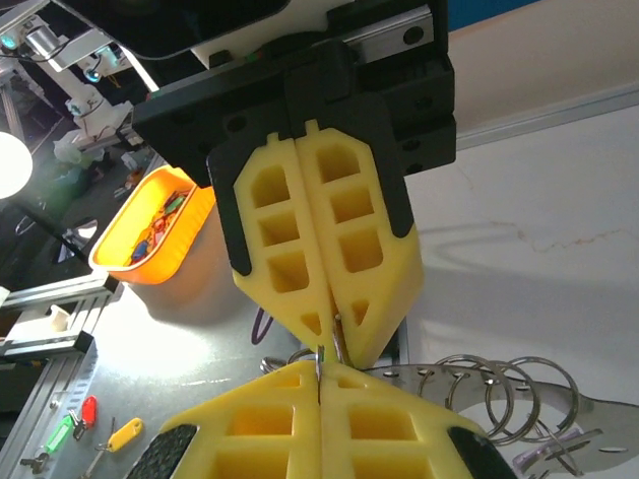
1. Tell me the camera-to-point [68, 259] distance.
2470 millimeters.
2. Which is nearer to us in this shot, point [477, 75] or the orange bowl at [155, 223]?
Point [477, 75].
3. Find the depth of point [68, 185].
3015 millimeters.
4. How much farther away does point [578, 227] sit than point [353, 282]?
342 millimeters.
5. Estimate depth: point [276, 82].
115 millimeters.
